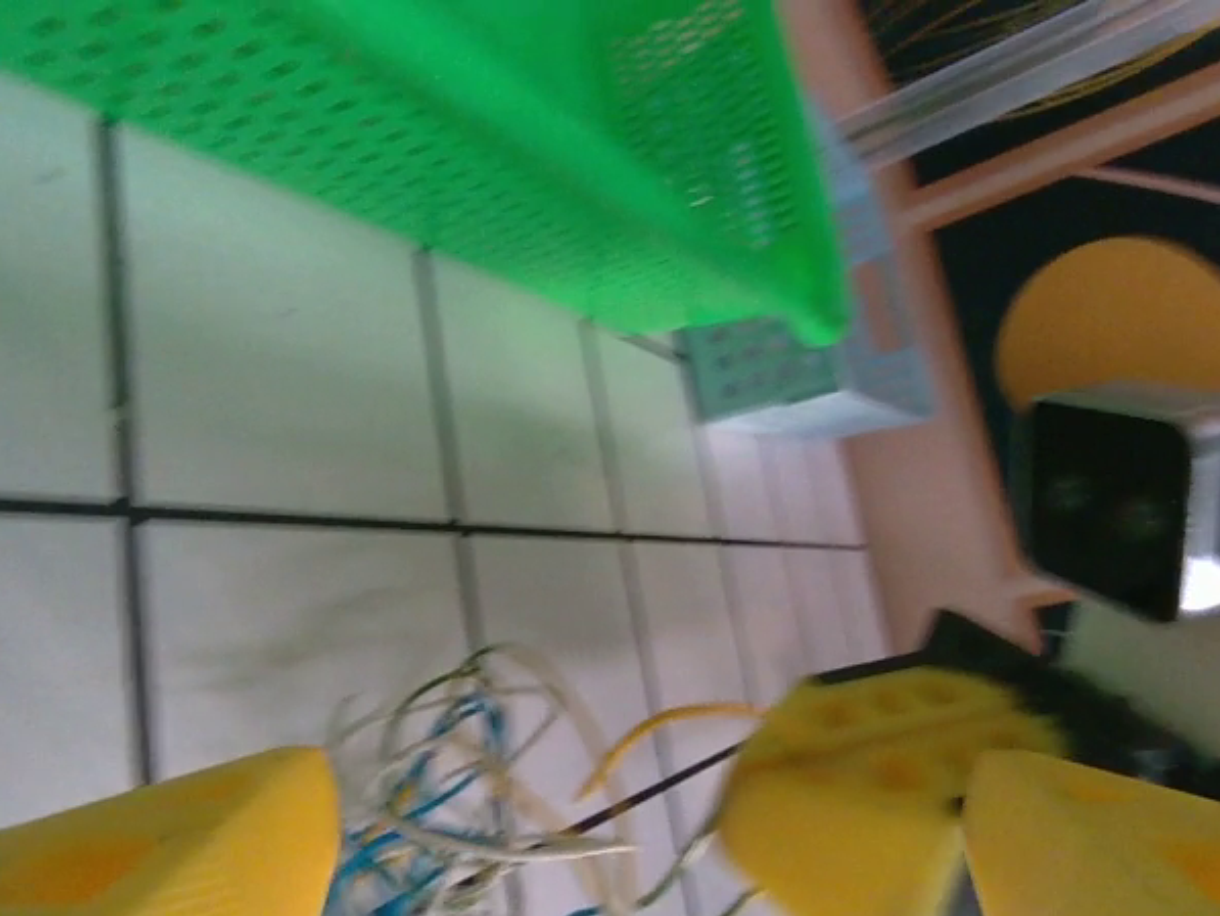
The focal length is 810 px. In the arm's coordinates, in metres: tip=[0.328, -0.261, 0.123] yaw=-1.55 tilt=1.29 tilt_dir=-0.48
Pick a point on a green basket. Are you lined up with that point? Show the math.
Green basket: at (601, 152)
Where the gripper would land, going straight down: (103, 851)
Gap right in the image ≈ 0.004 m
Gap up in the image ≈ 0.130 m
Image right, in the arm's axes = (cos(yaw), sin(yaw)) = (cos(-1.55), sin(-1.55)) = (0.021, -1.000)
Image up, in the arm's axes = (-sin(yaw), cos(yaw)) = (1.000, 0.021)
Move = gap right × image right + gap up × image up = 0.004 × (0.021, -1.000) + 0.130 × (1.000, 0.021) = (0.130, -0.001) m
Goal = tip + move = (0.328, -0.261) + (0.130, -0.001) = (0.458, -0.262) m
Distance to move = √(0.130² + (-0.001)²) = 0.130 m
Lined up (within 0.02 m)? 0.130 ≥ 0.02, so no
